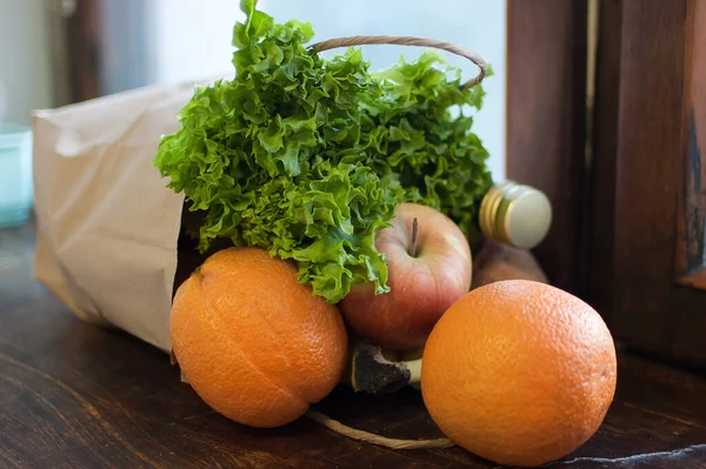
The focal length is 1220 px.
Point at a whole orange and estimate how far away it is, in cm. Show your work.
Position in the image: (257, 339)
Opposite edges: (193, 275), (318, 400)
Span in the image = √((318 − 193)² + (400 − 275)²) = 177 px
Actual span ≈ 8.1 cm
Distance from the camera = focal length × actual span ÷ span in the image = 1220 × 8.1 ÷ 177 = 55.8 cm
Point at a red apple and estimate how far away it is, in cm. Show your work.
Position in the image: (412, 280)
Opposite edges: (375, 343), (447, 218)
Span in the image = √((447 − 375)² + (343 − 218)²) = 144 px
Actual span ≈ 6.9 cm
Distance from the camera = focal length × actual span ÷ span in the image = 1220 × 6.9 ÷ 144 = 58.5 cm
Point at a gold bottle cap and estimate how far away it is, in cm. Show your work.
Position in the image: (515, 214)
Opposite edges: (480, 205), (550, 225)
Span in the image = √((550 − 480)² + (225 − 205)²) = 73 px
Actual span ≈ 3.9 cm
Distance from the camera = focal length × actual span ÷ span in the image = 1220 × 3.9 ÷ 73 = 65.2 cm
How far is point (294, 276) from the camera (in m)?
0.569
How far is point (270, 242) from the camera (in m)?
0.580
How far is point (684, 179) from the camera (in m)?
0.614
